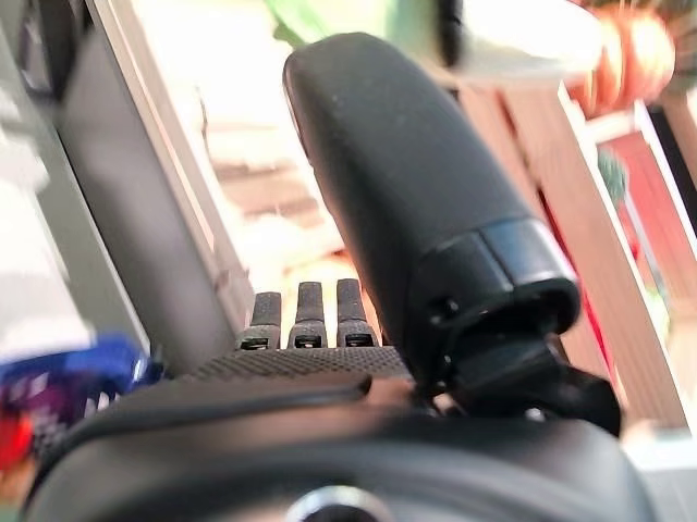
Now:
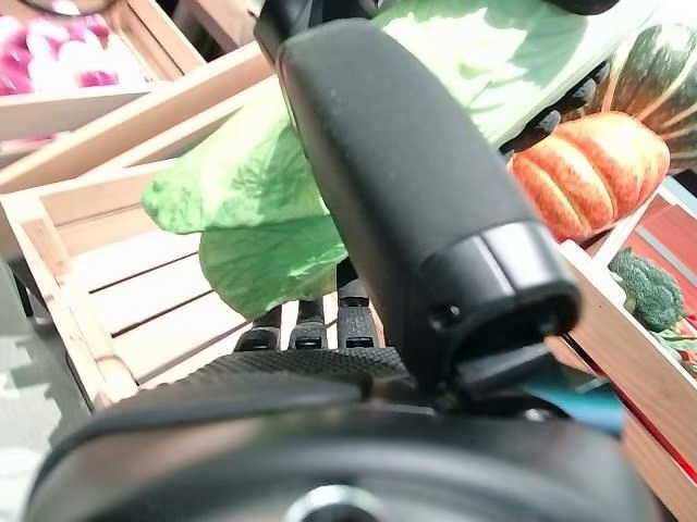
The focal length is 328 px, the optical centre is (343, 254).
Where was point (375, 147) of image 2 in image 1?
moved
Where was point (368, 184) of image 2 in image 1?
on the gripper
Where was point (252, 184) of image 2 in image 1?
out of view
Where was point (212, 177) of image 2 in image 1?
out of view
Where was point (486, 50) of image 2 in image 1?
out of view
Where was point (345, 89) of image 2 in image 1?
moved
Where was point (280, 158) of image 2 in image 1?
out of view
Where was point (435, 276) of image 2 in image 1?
on the gripper
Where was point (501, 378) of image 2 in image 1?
on the gripper
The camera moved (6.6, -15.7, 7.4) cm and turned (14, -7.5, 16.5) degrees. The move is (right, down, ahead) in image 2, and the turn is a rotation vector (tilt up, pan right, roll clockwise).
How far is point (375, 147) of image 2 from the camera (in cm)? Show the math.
Match in image 1: it moved, so can't triangulate
Depth: about 6.4 cm
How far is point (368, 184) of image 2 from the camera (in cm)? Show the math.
Match in image 1: it moves with the camera, so can't triangulate
Depth: about 6.3 cm
